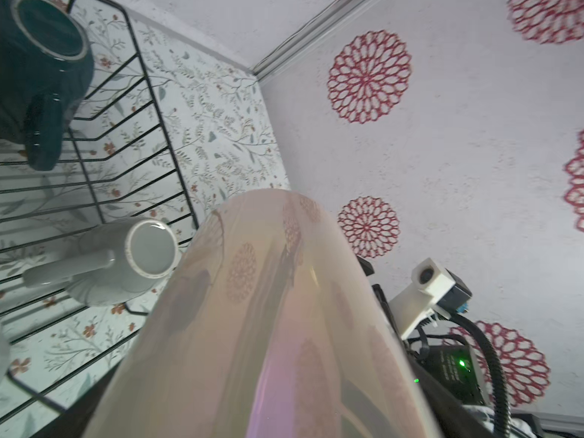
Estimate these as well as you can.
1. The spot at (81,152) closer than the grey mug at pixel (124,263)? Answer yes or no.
no
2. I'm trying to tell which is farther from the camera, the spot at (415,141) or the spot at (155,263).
spot at (415,141)
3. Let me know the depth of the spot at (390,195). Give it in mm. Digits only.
710
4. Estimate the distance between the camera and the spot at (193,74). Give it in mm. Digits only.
513
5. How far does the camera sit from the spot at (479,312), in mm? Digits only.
671
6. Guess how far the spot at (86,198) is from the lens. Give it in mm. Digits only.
289
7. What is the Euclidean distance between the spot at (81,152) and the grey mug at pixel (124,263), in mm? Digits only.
199
